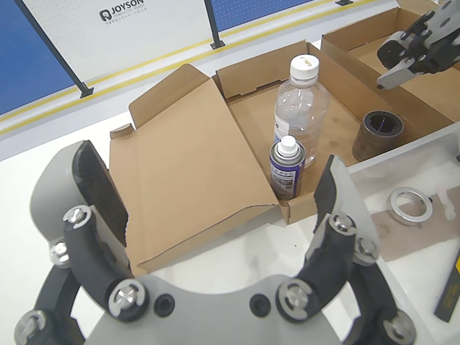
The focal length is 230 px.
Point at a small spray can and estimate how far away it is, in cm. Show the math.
Location: (287, 169)
Endpoints: (270, 167), (304, 167)
Size in the image = 304 - 270 = 34 px
Real size ≈ 4.2 cm
Distance = focal length * real size / size in the image = 230 * 4.2 / 34 = 28.4 cm
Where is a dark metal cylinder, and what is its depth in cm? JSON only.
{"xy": [376, 135], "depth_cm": 30.1}
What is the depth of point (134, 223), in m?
0.368
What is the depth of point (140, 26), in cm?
212.5
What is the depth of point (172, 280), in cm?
31.1
